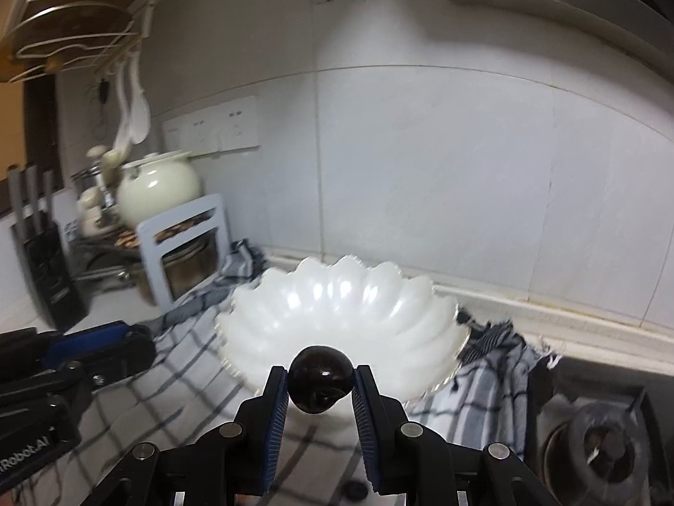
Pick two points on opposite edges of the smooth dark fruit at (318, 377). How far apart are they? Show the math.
True span ≈ 2.5 cm
Edges: (299, 353), (337, 401)
Apparent span = √((337 − 299)² + (401 − 353)²) = 61 px
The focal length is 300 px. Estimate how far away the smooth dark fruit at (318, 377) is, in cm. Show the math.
Distance from the camera = focal length × true span / apparent span = 300 × 2.5 / 61 = 12.3 cm
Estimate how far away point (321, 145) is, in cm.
40.8
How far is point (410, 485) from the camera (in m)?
0.064
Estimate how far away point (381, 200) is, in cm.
41.3
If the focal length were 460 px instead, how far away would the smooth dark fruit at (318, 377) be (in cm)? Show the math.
Distance from the camera = focal length × true span / apparent span = 460 × 2.5 / 61 = 18.9 cm
